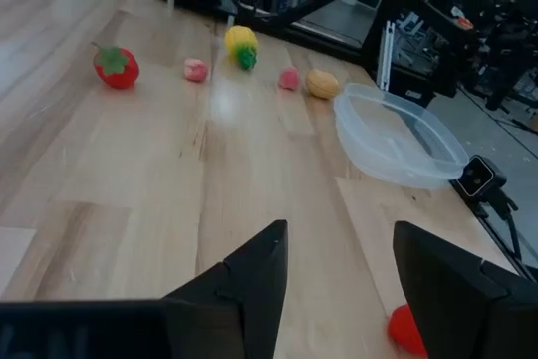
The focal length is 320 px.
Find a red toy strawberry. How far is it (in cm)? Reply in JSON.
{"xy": [116, 65], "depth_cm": 31.2}
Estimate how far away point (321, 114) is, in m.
0.474
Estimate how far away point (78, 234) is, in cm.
20.3
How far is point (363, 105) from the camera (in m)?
0.493
